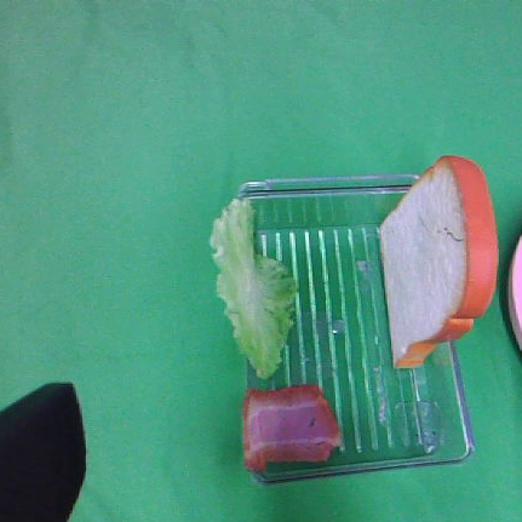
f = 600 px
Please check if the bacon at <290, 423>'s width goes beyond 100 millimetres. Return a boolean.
False

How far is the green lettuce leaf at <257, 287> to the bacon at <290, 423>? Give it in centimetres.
About 9.3 centimetres

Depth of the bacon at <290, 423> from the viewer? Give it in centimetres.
About 39.4 centimetres

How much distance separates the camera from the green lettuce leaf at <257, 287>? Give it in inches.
About 16.0 inches

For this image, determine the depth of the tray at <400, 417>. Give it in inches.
About 16.0 inches

